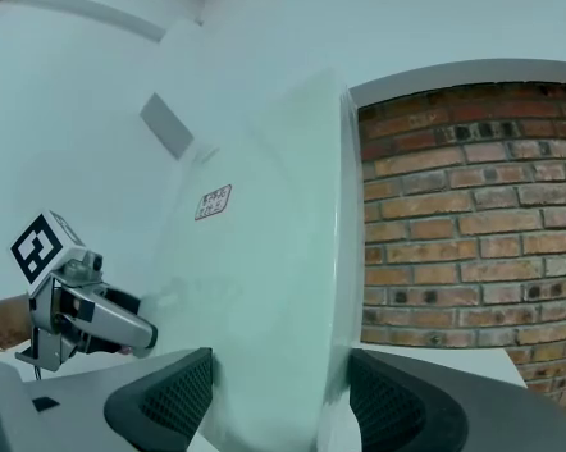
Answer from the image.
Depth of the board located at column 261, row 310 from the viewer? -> 8.2 cm
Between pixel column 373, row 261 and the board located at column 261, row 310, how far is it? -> 48.6 cm
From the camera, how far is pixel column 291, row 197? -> 10.2 cm
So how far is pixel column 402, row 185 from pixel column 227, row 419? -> 55.8 cm
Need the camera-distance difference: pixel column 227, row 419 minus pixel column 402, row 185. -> -39.6 cm
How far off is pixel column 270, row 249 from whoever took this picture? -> 9.6 cm
